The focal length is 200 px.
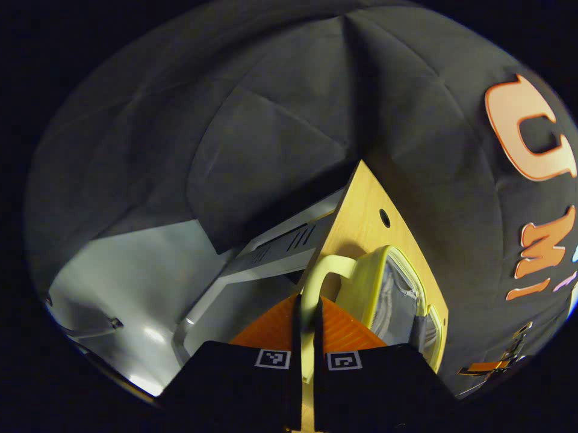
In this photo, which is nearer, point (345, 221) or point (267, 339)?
point (267, 339)

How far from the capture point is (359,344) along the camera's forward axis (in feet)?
0.231

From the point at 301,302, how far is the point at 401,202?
0.595 metres

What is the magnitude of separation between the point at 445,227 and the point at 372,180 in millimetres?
318

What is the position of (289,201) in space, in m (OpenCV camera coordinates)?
(0.001, -0.066, 0.755)

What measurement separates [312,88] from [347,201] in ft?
1.135

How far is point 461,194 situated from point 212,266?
1.057 meters

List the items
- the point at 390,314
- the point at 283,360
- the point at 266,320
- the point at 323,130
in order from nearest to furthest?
the point at 283,360
the point at 266,320
the point at 390,314
the point at 323,130

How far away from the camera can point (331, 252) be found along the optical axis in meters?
0.293

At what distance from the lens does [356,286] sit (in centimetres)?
22.2

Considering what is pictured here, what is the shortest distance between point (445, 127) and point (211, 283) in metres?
1.101

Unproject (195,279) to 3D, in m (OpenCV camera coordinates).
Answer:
(-0.440, 0.328, 0.778)

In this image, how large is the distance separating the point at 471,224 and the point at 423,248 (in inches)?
9.12

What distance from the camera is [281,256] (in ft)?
1.742

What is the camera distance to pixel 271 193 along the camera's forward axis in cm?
69.7

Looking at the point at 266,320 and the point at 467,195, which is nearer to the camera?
the point at 266,320

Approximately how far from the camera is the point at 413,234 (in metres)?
0.611

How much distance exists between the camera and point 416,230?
59.1cm

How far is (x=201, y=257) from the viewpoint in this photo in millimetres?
850

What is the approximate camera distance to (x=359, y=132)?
49.7 cm

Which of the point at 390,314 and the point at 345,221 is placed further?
the point at 345,221

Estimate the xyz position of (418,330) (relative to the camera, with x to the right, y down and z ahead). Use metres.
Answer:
(0.245, 0.256, 0.249)

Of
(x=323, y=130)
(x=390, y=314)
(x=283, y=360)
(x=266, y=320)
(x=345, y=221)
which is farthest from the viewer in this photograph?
(x=323, y=130)
